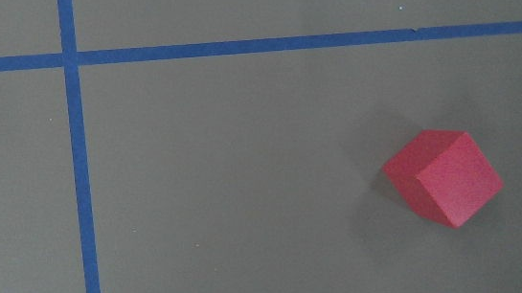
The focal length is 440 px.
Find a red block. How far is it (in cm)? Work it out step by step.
Pixel: (442, 173)
Edges: (412, 139), (475, 212)
Span in the image = sqrt((475 - 412)**2 + (212 - 139)**2) = 96 px
Physical span ~ 7.1 cm
Depth = focal length * physical span / span in the image = 440 * 7.1 / 96 = 32.5 cm
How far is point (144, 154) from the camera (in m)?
0.342
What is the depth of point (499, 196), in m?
0.386
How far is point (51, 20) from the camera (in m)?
0.333
